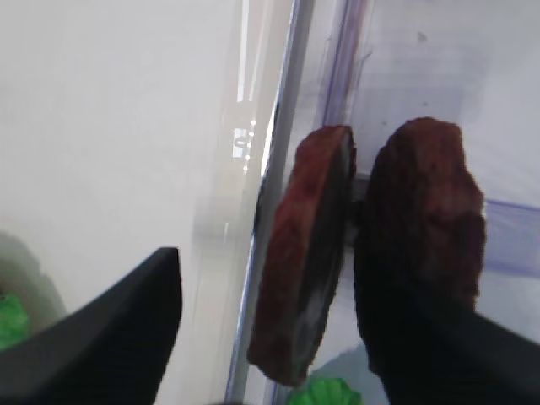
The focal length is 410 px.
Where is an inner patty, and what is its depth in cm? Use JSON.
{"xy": [300, 252], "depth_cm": 11.3}
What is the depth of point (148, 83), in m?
0.191
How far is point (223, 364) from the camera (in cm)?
21.4
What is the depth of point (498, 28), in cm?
18.6
